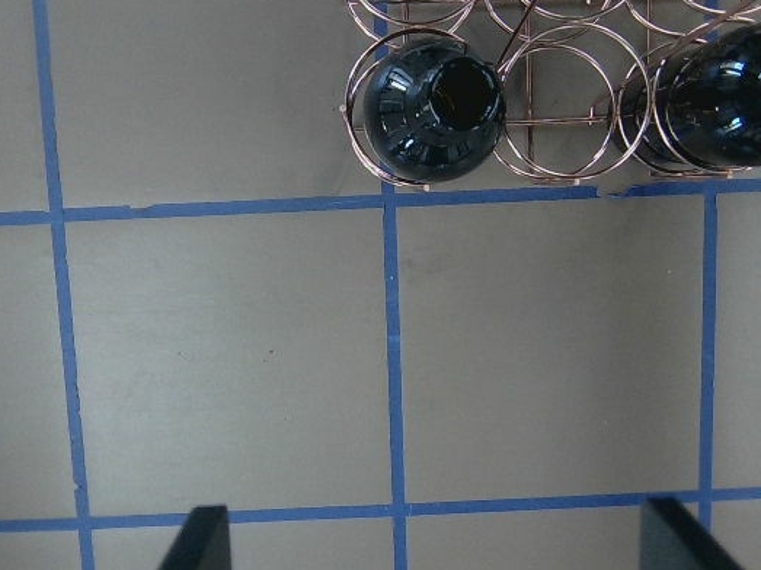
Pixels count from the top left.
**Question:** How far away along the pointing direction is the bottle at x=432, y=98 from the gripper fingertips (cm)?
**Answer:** Something like 8.7 centimetres.

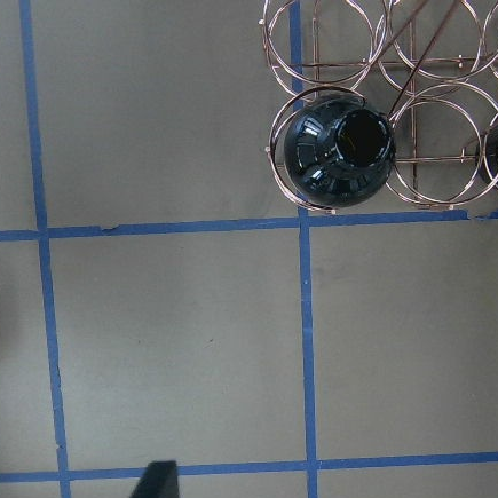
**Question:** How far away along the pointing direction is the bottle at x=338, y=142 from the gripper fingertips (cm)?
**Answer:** Something like 8.7 centimetres.

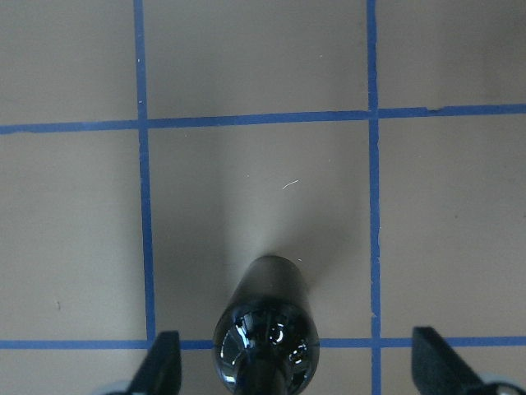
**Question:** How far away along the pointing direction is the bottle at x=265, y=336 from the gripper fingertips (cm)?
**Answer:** Something like 7.0 centimetres.

